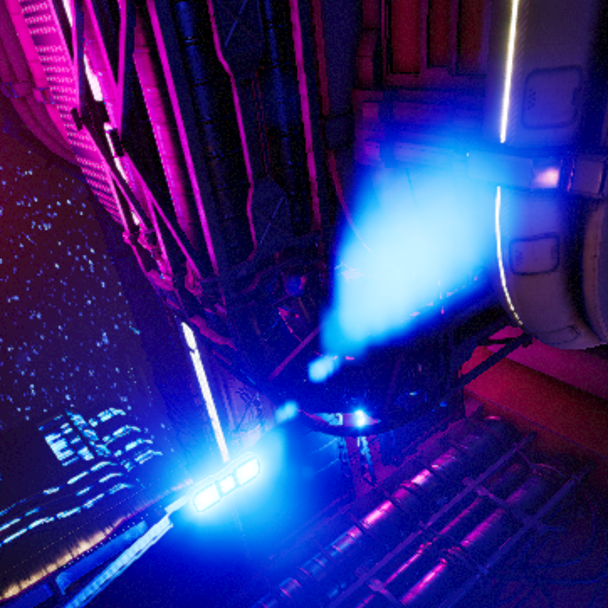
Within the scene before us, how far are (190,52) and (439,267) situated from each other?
7.27m

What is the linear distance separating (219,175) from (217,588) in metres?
11.8

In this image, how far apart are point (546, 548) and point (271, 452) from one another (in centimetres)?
1396

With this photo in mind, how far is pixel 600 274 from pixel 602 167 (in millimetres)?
1616

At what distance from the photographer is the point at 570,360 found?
18890 millimetres

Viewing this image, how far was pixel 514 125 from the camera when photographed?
6.74 meters

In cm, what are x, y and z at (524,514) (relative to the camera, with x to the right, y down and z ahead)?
(696, 669, 1607)

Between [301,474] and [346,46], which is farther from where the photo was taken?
[301,474]

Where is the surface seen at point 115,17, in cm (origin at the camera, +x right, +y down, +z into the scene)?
(-317, -465, 991)

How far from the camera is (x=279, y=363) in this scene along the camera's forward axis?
10885 millimetres

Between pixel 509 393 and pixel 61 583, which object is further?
pixel 509 393

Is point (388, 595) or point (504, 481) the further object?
point (504, 481)

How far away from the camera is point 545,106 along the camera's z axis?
6.49 meters

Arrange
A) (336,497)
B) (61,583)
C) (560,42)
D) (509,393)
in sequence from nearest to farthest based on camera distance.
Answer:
(61,583), (560,42), (336,497), (509,393)

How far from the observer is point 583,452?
17.9m

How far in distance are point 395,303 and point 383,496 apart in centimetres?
698

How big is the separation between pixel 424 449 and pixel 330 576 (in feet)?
19.6

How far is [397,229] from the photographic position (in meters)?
11.4

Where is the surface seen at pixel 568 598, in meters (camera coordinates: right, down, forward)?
(11.17, 12.46, 20.94)

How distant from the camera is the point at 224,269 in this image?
879cm

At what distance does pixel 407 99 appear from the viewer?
9.10 metres

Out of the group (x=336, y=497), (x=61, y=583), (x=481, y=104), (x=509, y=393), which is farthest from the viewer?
(x=509, y=393)

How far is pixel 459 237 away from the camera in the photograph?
9.99m
